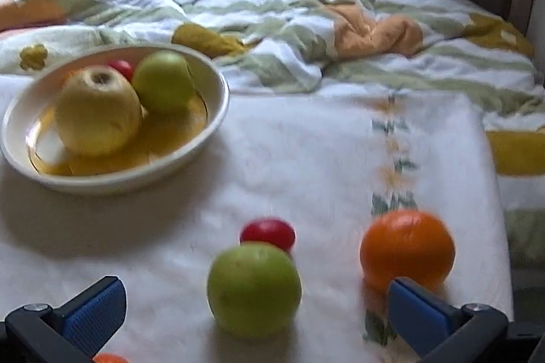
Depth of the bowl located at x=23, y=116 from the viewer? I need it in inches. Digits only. 13.6
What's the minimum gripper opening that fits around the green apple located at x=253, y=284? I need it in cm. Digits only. 4.9
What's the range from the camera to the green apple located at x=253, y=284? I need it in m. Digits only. 0.213
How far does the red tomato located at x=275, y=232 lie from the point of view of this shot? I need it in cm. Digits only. 26.1
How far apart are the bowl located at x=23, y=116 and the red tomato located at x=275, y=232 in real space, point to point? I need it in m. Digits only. 0.249
